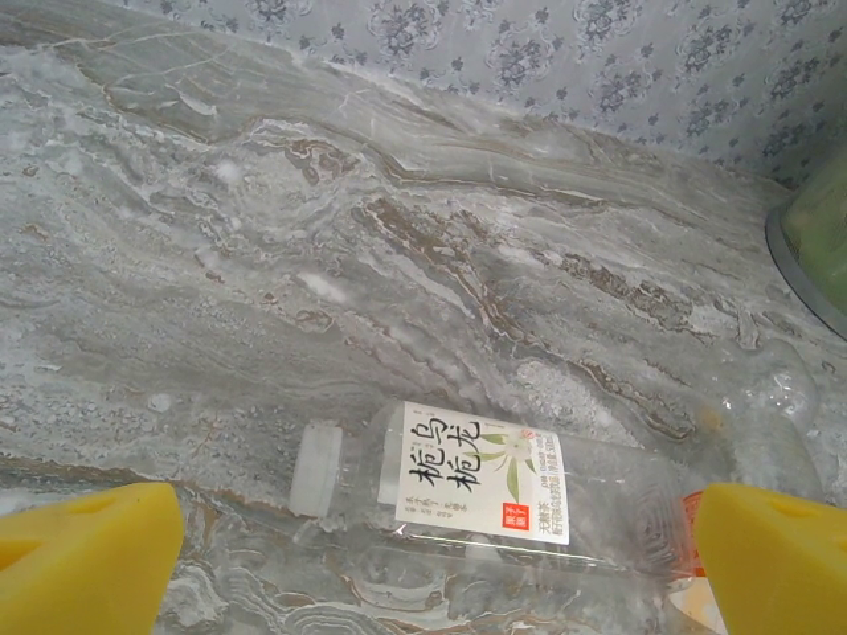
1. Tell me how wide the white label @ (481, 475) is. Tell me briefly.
Measured across, the white label @ (481, 475) comes to 5.4cm.
